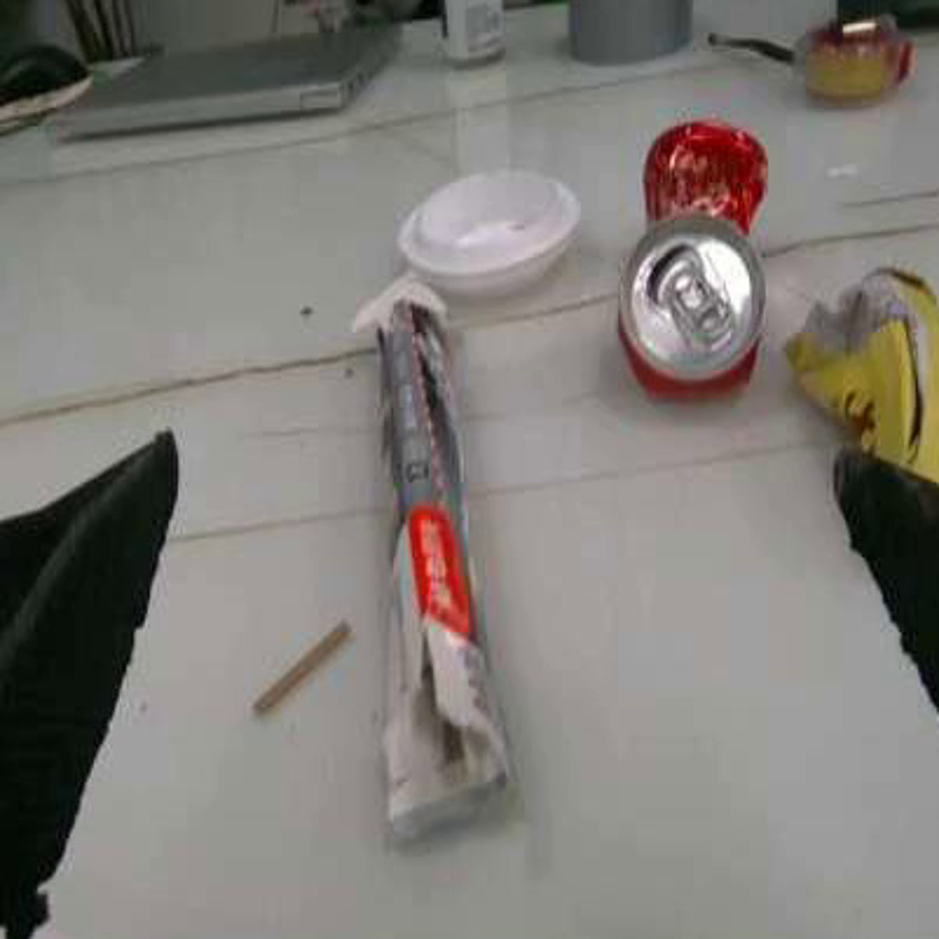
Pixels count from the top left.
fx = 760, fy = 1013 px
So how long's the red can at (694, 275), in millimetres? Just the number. 113
